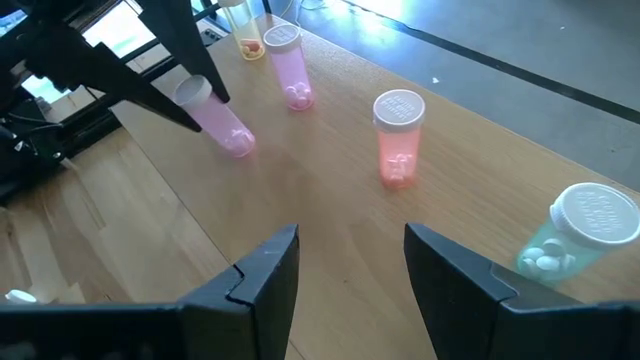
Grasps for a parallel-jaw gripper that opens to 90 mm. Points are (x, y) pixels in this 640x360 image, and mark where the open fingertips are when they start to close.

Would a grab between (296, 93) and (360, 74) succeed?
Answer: No

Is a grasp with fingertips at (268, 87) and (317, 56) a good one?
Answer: Yes

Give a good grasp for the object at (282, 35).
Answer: [[261, 79], [321, 61]]

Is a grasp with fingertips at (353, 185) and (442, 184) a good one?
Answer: No

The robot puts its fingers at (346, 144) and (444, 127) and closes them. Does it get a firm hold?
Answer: Yes

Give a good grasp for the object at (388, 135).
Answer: [[357, 144], [439, 144]]

